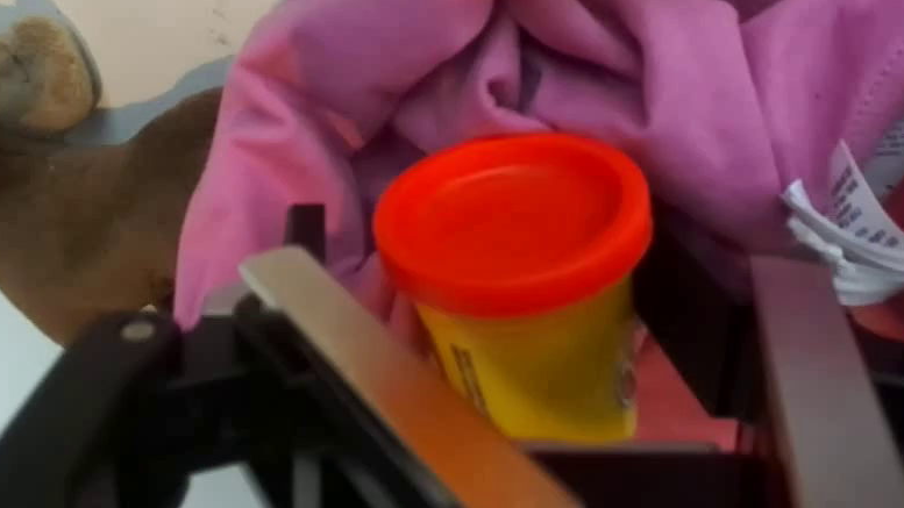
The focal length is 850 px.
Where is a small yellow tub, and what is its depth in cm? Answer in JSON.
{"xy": [534, 373], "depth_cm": 13.9}
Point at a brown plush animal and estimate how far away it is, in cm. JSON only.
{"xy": [80, 223], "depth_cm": 24.0}
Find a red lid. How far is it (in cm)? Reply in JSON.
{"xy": [511, 223], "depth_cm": 14.4}
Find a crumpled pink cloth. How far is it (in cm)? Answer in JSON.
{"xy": [627, 14], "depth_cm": 16.3}
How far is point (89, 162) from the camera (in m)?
0.250
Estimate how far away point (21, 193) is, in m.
0.251
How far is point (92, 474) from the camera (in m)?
0.085
